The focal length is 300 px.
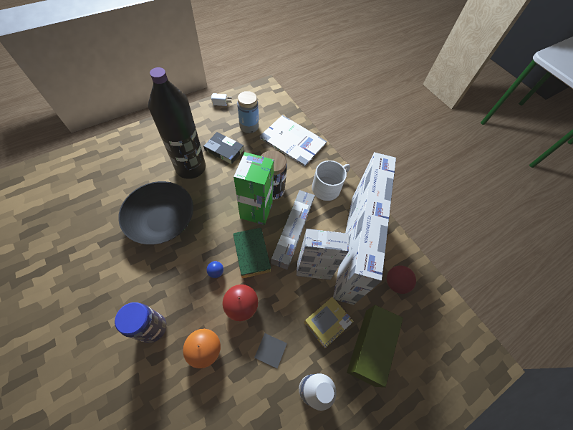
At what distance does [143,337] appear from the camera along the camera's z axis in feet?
1.948

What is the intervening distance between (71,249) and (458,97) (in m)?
2.125

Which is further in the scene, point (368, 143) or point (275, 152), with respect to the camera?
point (368, 143)

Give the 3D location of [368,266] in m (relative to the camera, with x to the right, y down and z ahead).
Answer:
(0.151, 0.096, 0.562)

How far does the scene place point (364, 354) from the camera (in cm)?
61.6

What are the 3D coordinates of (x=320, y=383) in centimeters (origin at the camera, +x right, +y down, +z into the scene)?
(5.8, 28.5, 51.7)

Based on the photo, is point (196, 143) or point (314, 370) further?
point (196, 143)

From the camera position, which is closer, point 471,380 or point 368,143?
point 471,380

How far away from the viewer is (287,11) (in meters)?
2.391

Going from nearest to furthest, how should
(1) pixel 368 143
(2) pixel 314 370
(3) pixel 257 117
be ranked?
(2) pixel 314 370 → (3) pixel 257 117 → (1) pixel 368 143

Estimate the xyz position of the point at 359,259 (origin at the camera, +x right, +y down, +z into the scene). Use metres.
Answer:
(0.136, 0.083, 0.568)

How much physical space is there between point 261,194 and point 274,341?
0.328 metres

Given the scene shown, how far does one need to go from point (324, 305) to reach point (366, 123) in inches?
57.30

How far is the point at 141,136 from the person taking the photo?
933mm

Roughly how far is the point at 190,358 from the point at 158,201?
420 mm

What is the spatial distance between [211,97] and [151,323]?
0.715m

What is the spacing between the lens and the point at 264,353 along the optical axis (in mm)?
664

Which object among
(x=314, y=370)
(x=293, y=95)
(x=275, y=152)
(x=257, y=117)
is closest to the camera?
(x=314, y=370)

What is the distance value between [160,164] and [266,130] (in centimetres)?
33.6

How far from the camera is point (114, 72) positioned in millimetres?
1559

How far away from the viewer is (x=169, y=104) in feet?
2.147

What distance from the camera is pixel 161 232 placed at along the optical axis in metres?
0.782

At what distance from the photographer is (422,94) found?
202.4 centimetres
